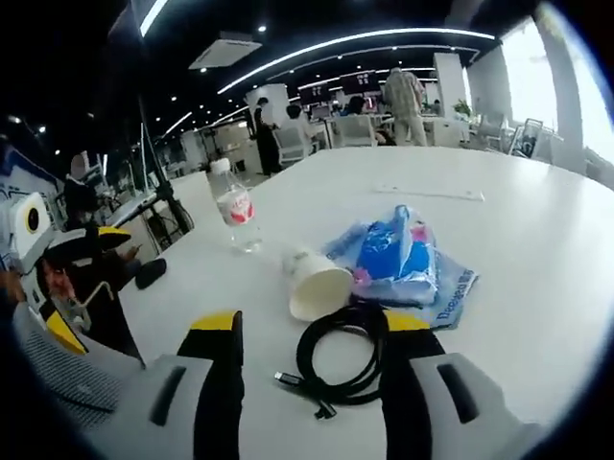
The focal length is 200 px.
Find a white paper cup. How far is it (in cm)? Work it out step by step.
Position in the image: (320, 287)
Opposite edges: (289, 287), (351, 277)
Size in pixels = sqrt((351 - 289)^2 + (287 - 277)^2) = 63 px
Actual size: about 6.7 cm
Depth = focal length * actual size / size in pixels = 200 * 6.7 / 63 = 21.3 cm
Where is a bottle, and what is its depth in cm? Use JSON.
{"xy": [233, 200], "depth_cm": 32.1}
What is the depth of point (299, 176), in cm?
74.9
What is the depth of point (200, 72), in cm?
305.1
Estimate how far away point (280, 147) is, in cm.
294.4
